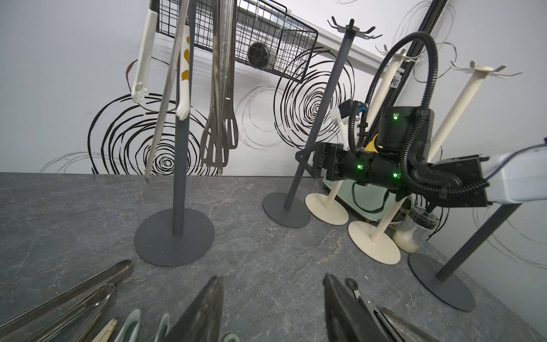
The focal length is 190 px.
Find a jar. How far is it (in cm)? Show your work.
Location: (418, 225)
Opposite edges: (402, 249), (427, 212)
Size in pixels = √((427 - 402)² + (249 - 212)²) = 45 px
Real size ≈ 11.5 cm
Distance from the camera = focal length · real size / size in pixels = 190 · 11.5 / 45 = 48.6 cm
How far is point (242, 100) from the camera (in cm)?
55.4
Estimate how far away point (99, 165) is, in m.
0.477
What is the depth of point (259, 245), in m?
0.409
